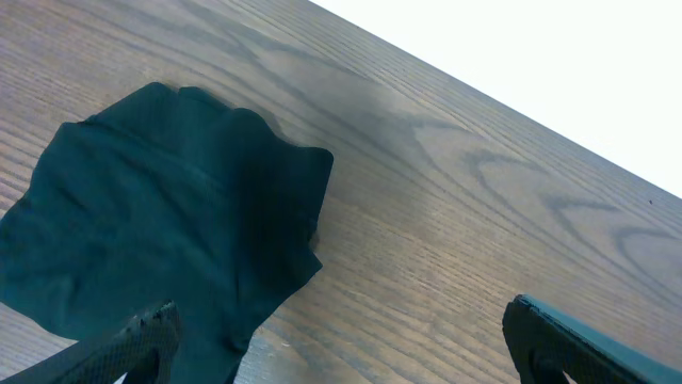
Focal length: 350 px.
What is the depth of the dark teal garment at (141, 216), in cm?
24.1
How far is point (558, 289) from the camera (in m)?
0.364
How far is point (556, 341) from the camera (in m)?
0.073
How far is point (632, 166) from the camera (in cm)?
43.7
